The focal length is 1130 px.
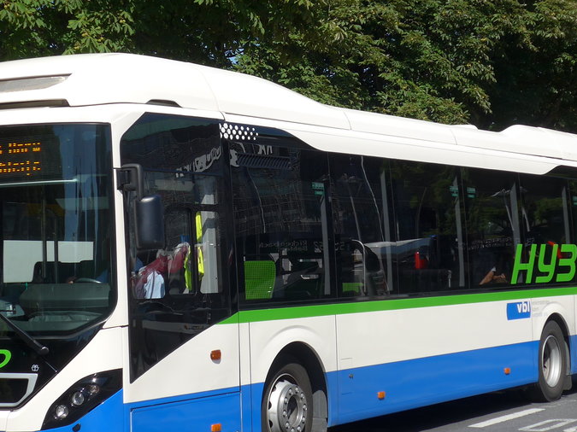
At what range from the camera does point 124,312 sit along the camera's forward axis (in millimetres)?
7491

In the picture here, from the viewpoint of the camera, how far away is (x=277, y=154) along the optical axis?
9.37 meters

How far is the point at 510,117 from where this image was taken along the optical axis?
29.0 m

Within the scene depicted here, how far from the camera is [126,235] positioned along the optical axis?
7537 mm

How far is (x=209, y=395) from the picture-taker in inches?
325

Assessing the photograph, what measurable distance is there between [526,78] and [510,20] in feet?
13.3

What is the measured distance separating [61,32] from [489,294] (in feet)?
26.2

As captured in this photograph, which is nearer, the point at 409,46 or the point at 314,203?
the point at 314,203

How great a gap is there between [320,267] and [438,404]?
190 inches

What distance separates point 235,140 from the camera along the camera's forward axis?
8.90 meters

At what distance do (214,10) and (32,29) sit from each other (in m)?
3.04

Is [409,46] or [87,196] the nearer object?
[87,196]

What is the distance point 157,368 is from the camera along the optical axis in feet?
25.5

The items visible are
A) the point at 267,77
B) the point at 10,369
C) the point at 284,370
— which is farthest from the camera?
the point at 267,77

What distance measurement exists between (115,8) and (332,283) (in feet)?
28.7

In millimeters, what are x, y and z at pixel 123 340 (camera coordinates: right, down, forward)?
(-1087, 819, 7476)

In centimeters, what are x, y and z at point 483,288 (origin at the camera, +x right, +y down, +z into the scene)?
(211, 78, 1232)

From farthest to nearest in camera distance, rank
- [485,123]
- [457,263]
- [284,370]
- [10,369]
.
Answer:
1. [485,123]
2. [457,263]
3. [284,370]
4. [10,369]

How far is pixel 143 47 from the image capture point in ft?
59.5

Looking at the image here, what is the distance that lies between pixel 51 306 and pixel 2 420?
2.63ft

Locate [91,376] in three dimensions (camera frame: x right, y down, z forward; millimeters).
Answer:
(-1274, 1043, 7355)

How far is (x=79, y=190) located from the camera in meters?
7.52

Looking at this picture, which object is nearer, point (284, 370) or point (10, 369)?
point (10, 369)
